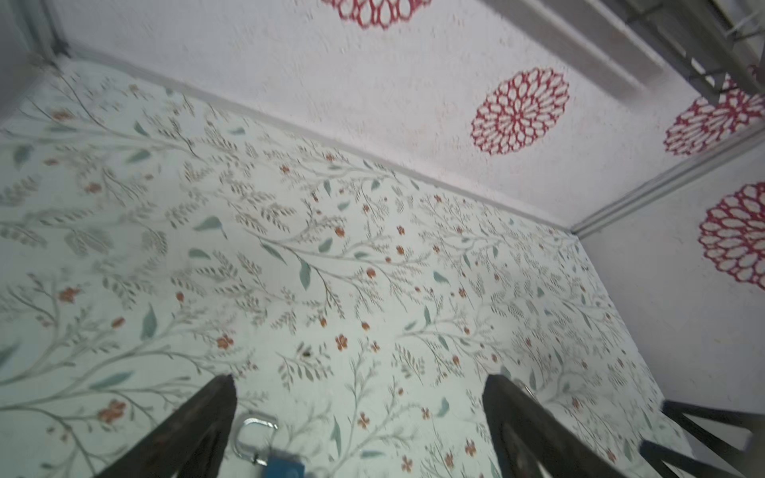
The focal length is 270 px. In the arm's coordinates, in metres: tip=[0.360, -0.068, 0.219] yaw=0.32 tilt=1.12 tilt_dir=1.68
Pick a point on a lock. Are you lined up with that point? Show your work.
Lock: pixel (264, 459)
Where the gripper would land if it went straight down: (265, 422)
Offset right in the image ≈ 0.004 m
Offset up in the image ≈ -0.027 m
Image right, in the arm's axes = (cos(yaw), sin(yaw)) = (cos(0.32), sin(0.32)) = (0.949, 0.315)
Image up, in the arm's axes = (-sin(yaw), cos(yaw)) = (-0.315, 0.949)
Move = offset right * image right + offset up * image up = 0.004 * (0.949, 0.315) + (-0.027) * (-0.315, 0.949) = (0.012, -0.024) m
New position = tip + move = (0.360, -0.068) + (0.012, -0.024) = (0.372, -0.092) m
Distance to move = sqrt(0.012^2 + (-0.024)^2) = 0.027 m
Lined up (within 0.02 m)? 0.027 >= 0.02, so no
